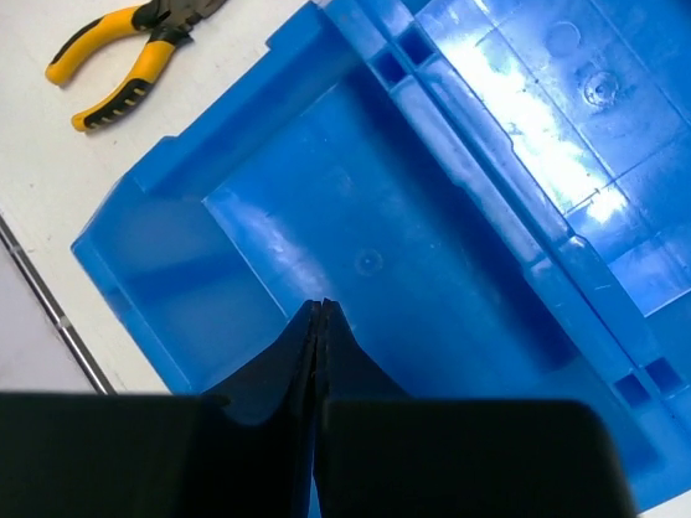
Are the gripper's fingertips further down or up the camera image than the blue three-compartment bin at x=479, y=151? Down
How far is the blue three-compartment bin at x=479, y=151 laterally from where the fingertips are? Right 51 mm
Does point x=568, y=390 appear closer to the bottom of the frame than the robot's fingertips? Yes
